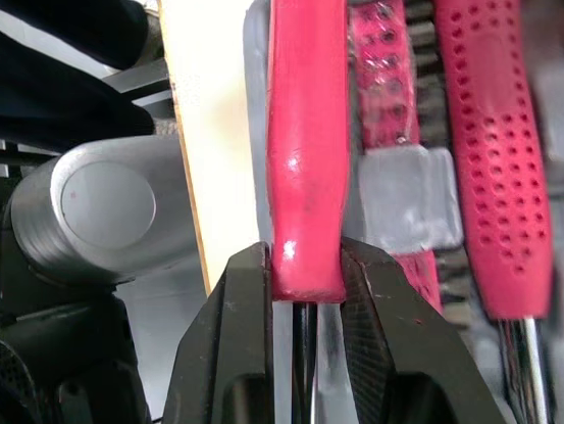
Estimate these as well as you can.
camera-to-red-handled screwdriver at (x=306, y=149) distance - 87 mm
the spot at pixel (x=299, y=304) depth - 90 mm
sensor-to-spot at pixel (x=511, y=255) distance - 109 mm
